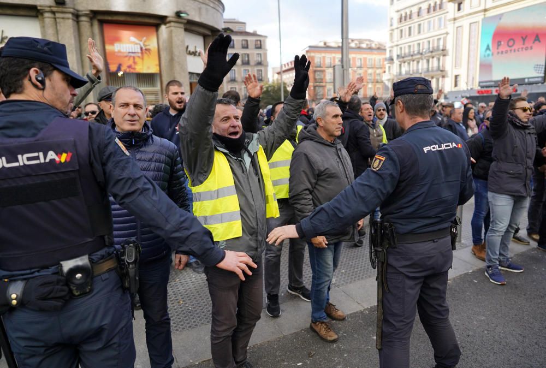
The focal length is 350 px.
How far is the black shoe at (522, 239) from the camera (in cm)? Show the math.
Opposite edges: (514, 234), (529, 245)
True size across the line of sight ≈ 28.5 cm
Apparent size = sqrt((529 - 514)^2 + (245 - 234)^2) = 19 px
Distance = focal length * true size / apparent size = 350 * 28.5 / 19 = 525.0 cm
